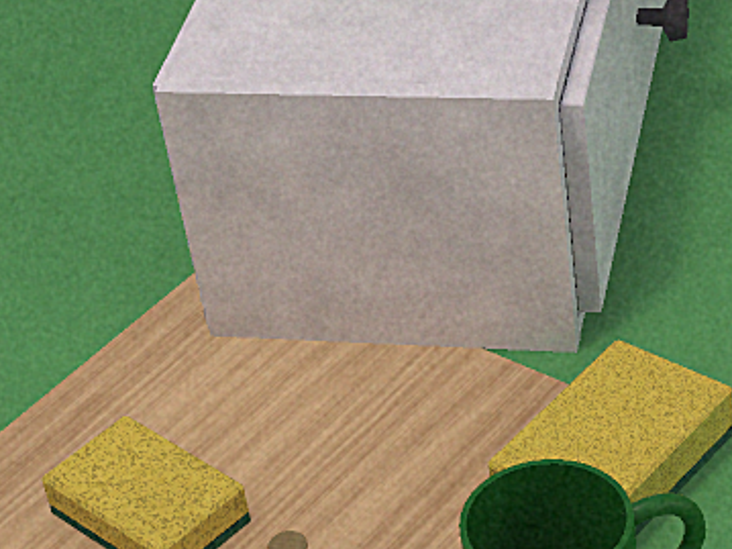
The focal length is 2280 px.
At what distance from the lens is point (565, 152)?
1.153m

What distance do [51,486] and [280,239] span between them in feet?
0.587

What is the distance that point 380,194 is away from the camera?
1175mm

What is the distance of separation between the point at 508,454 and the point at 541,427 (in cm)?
2.4

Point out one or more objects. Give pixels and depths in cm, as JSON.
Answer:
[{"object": "sponge", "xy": [147, 501], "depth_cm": 113.0}]

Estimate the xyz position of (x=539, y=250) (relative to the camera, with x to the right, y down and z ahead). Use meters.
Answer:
(0.090, -0.013, 1.175)

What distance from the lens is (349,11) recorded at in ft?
3.941

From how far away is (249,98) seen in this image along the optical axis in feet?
3.784

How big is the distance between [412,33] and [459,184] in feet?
0.275

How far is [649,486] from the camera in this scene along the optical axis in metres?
1.095

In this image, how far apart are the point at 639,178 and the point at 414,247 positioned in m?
0.196

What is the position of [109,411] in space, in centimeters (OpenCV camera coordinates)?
(-13.8, 7.4, 122.7)

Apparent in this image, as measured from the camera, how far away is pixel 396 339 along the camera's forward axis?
1.237 meters

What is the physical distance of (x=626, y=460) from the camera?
3.605 feet

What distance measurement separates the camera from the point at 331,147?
116.2 centimetres
